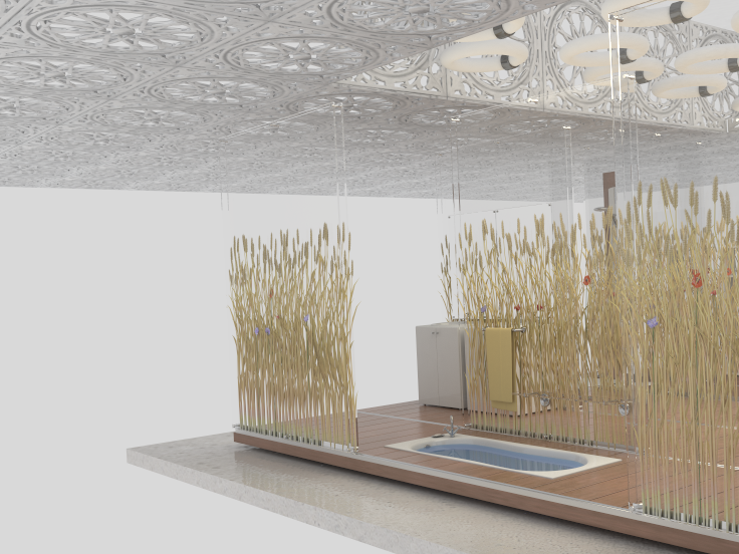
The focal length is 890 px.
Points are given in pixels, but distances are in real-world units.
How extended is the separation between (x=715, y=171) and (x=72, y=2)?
3342 mm

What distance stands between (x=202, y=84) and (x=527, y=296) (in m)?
2.93

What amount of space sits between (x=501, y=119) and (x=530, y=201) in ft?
2.34

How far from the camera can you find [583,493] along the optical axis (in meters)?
5.06

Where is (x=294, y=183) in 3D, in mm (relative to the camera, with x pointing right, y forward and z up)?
(-587, 7054, 738)

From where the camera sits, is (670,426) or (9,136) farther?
(9,136)

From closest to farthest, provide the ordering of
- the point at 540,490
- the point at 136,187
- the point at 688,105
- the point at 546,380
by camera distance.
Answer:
1. the point at 688,105
2. the point at 540,490
3. the point at 546,380
4. the point at 136,187

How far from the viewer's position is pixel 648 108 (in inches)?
174

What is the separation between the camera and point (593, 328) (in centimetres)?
630

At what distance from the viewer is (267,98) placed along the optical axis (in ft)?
24.0

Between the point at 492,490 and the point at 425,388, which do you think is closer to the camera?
the point at 492,490

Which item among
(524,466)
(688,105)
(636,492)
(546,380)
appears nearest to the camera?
(688,105)

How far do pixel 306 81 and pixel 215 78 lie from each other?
68cm

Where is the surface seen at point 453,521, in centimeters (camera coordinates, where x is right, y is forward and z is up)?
(50, 523, -145)

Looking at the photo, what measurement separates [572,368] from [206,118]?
395 centimetres

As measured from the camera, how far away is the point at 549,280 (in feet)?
21.7

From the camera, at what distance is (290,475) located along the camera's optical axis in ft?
22.1

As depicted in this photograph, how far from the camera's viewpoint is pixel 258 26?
5.25 metres

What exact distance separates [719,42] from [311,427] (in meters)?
4.22

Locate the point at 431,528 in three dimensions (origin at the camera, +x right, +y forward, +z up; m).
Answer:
(0.36, 5.10, -1.45)

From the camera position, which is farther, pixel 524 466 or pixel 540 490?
pixel 524 466

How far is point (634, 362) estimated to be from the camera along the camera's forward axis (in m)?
4.54

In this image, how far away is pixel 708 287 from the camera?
4187 millimetres
